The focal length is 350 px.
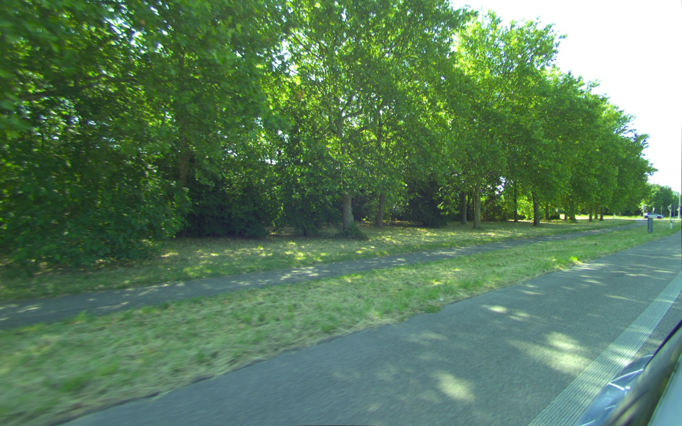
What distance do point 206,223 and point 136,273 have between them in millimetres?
8635

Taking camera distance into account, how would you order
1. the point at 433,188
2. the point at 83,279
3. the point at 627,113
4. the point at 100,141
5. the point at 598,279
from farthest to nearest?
the point at 627,113, the point at 433,188, the point at 100,141, the point at 83,279, the point at 598,279

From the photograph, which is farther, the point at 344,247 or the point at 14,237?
the point at 344,247

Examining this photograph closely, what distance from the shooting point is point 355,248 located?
14.7 meters

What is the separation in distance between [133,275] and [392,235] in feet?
49.0

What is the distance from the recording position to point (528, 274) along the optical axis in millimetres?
8137

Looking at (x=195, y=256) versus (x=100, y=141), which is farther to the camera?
(x=195, y=256)

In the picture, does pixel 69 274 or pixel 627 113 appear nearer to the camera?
pixel 69 274

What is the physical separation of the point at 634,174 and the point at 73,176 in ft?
181

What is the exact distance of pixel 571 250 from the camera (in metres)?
13.4

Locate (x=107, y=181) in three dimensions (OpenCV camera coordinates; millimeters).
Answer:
(-6586, -753, 10148)

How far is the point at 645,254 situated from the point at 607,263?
3.73 m

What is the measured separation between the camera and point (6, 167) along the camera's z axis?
364 inches

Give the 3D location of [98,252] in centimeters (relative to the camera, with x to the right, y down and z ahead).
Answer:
(-634, 112, 939)

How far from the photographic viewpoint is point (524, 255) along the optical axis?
12212mm

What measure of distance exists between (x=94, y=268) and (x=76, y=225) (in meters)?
1.28

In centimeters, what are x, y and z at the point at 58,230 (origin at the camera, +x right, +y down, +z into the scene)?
(-743, 57, 943)

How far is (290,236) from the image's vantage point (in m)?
19.8

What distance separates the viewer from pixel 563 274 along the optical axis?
8369 millimetres

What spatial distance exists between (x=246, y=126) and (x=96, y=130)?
4.76 m

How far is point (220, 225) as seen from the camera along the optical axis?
59.5 ft

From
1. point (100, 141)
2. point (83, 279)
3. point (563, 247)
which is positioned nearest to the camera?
point (83, 279)

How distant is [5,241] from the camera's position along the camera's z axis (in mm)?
9370
